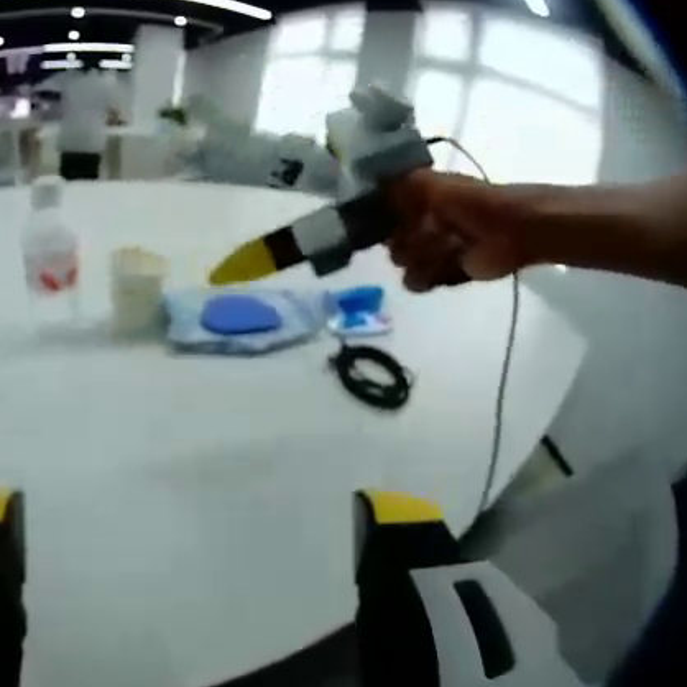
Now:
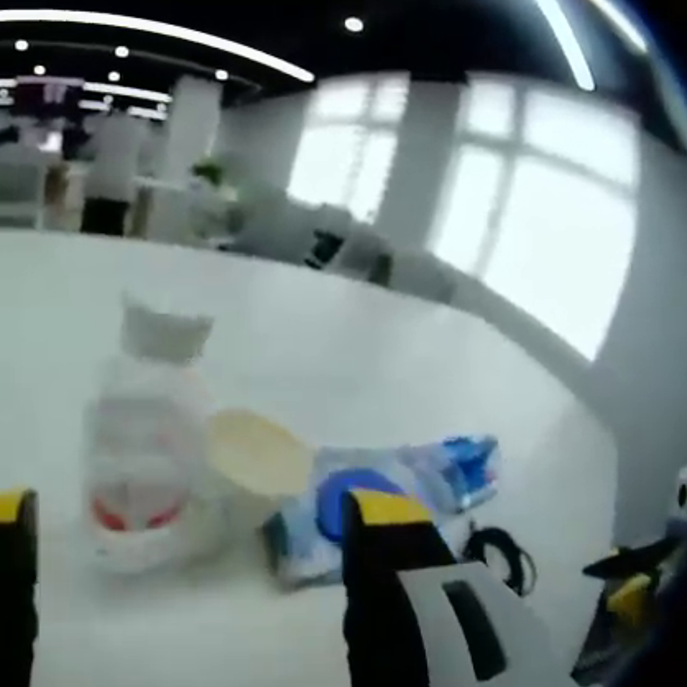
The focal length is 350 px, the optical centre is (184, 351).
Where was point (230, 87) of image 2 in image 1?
[192, 30]
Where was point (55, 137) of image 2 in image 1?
[23, 102]
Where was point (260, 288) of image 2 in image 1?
[202, 203]
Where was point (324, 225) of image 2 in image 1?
[290, 153]
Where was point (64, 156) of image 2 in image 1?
[34, 119]
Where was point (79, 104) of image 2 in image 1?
[43, 65]
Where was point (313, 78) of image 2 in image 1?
[271, 15]
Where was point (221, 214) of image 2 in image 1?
[190, 152]
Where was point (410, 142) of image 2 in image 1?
[370, 68]
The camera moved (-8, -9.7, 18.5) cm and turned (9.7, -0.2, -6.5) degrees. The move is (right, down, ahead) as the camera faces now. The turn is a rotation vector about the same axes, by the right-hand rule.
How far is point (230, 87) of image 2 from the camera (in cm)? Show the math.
Match in image 1: (192, 30)
Lens distortion: too large to triangulate
Depth ≈ 471.5 cm
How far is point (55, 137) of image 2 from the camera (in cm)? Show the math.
Match in image 1: (23, 102)
Lens distortion: too large to triangulate
Depth ≈ 237.7 cm
